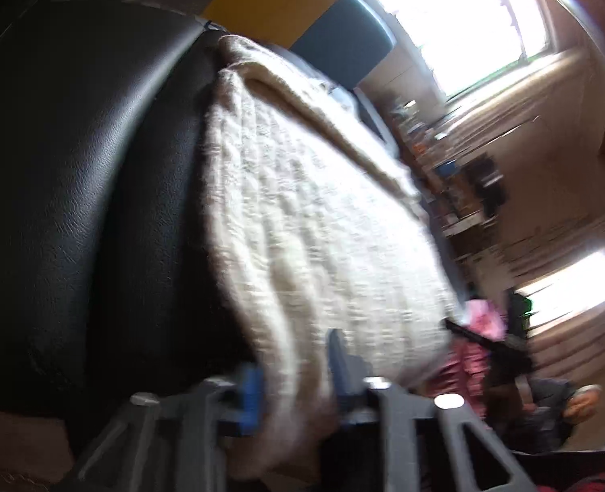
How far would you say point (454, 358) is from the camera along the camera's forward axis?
91.0 centimetres

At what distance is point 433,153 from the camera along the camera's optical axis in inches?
58.64

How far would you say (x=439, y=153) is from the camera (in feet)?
4.93

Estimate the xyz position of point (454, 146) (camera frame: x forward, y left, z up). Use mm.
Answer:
(1483, -1128, 768)

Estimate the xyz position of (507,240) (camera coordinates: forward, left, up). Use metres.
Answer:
(2.138, -2.377, 0.133)

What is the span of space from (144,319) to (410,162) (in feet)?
4.73

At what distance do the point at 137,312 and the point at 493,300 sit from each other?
3.03m

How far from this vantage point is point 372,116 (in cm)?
91.7

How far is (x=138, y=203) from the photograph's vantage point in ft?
0.39

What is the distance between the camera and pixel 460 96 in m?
1.35

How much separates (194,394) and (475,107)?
2.05 metres

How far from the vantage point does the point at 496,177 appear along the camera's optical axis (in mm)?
1981

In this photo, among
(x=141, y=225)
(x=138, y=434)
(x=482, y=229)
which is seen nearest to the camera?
(x=138, y=434)

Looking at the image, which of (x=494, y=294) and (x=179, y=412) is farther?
(x=494, y=294)

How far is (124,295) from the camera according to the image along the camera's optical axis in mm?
93

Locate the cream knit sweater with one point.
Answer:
(309, 229)

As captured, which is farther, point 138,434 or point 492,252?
point 492,252

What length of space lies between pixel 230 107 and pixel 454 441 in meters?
0.24
